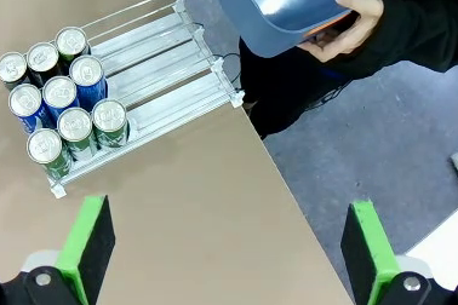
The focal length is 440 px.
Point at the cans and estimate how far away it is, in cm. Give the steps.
Position in the image: (58, 104)
Edge pixels: (46, 108), (74, 84)
Span in the image = √((74 - 46)² + (108 - 84)²) = 37 px
True span ≈ 5.5 cm
Depth = focal length · true span / span in the image = 440 · 5.5 / 37 = 65.4 cm
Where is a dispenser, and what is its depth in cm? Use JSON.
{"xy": [159, 59], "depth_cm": 81.9}
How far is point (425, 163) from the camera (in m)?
1.87
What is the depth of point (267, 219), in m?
0.75
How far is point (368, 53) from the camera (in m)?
0.60
